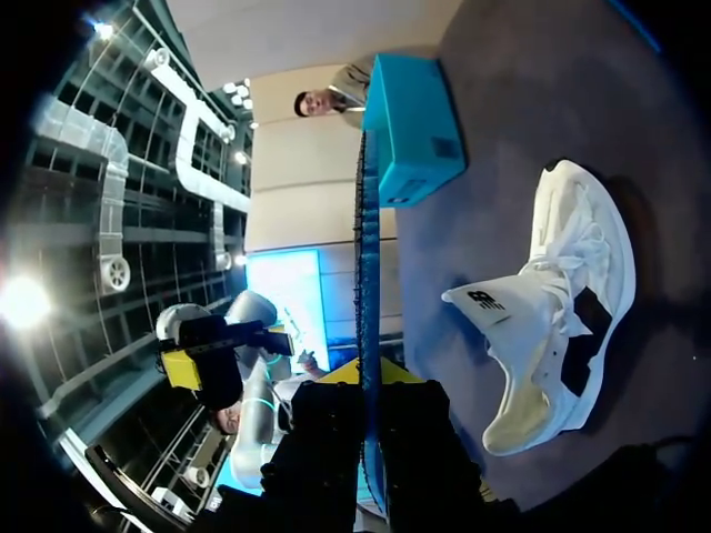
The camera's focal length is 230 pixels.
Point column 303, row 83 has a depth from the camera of 63 in.
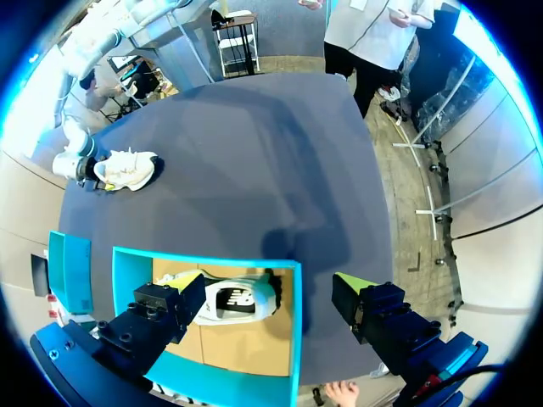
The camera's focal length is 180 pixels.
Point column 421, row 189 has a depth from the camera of 45 in.
